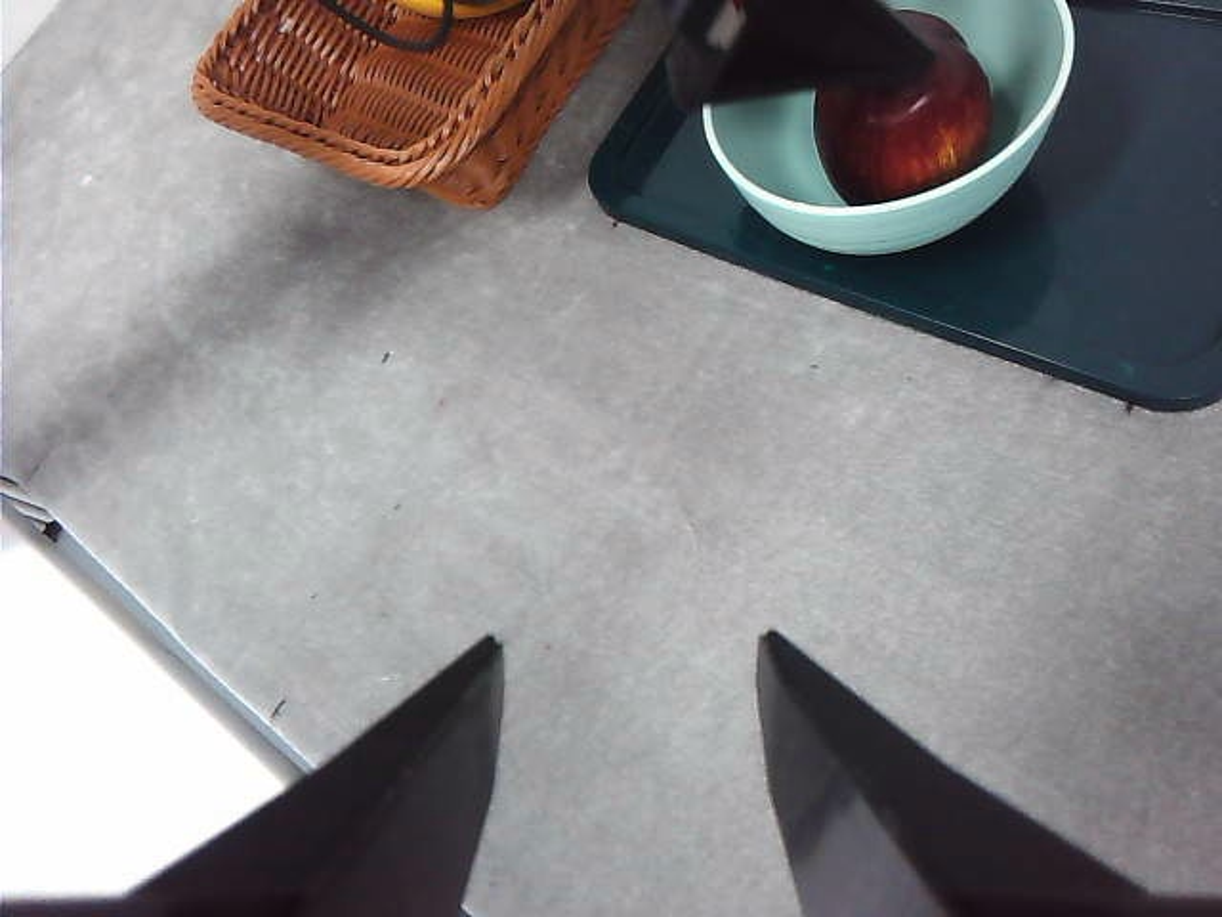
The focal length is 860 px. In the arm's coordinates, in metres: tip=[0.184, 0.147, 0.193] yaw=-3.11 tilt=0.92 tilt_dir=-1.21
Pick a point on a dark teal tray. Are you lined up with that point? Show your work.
Dark teal tray: at (1083, 281)
Going straight down, the gripper lands at: (840, 797)
Error right in the picture ~ 0.101 m
Error up in the picture ~ 0.163 m
Picture right, in the arm's axes = (cos(yaw), sin(yaw)) = (cos(-3.11), sin(-3.11)) = (-1.000, -0.032)
Picture up, in the arm's axes = (-sin(yaw), cos(yaw)) = (0.032, -1.000)
Move = error right * picture right + error up * picture up = 0.101 * (-1.000, -0.032) + 0.163 * (0.032, -1.000) = (-0.096, -0.166) m
Goal = tip + move = (0.184, 0.147) + (-0.096, -0.166) = (0.088, -0.019) m
Length of the move = sqrt((-0.096)**2 + (-0.166)**2) = 0.192 m
Lined up (within 0.02 m)? 0.192 >= 0.02, so no
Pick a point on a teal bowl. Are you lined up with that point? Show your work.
Teal bowl: at (760, 138)
Going straight down, the gripper lands at: (840, 797)
Error right in the picture ~ 0.001 m
Error up in the picture ~ 0.232 m
Picture right, in the arm's axes = (cos(yaw), sin(yaw)) = (cos(-3.11), sin(-3.11)) = (-1.000, -0.032)
Picture up, in the arm's axes = (-sin(yaw), cos(yaw)) = (0.032, -1.000)
Move = error right * picture right + error up * picture up = 0.001 * (-1.000, -0.032) + 0.232 * (0.032, -1.000) = (0.006, -0.232) m
Goal = tip + move = (0.184, 0.147) + (0.006, -0.232) = (0.190, -0.085) m
Length of the move = sqrt(0.006**2 + (-0.232)**2) = 0.232 m
Lined up (within 0.02 m)? 0.232 >= 0.02, so no
